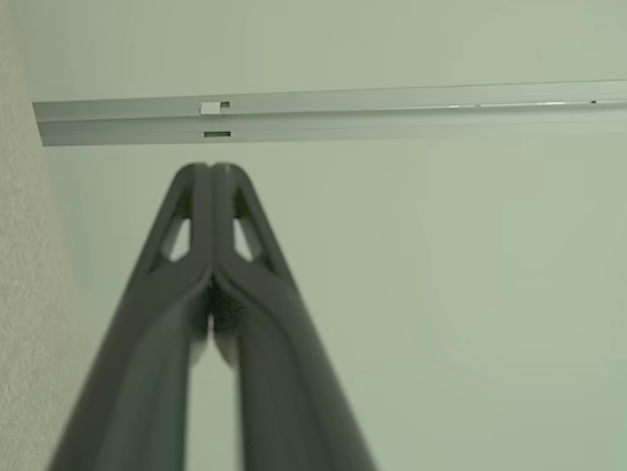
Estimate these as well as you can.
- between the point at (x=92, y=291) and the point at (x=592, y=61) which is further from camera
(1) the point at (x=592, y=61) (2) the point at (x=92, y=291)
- 2
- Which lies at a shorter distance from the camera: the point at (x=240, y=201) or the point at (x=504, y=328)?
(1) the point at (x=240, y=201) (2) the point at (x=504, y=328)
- 1
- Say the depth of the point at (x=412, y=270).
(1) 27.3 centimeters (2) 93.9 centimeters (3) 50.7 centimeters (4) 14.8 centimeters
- 2
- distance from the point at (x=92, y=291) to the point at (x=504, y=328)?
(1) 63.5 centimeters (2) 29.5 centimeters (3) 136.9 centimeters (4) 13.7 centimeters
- 1
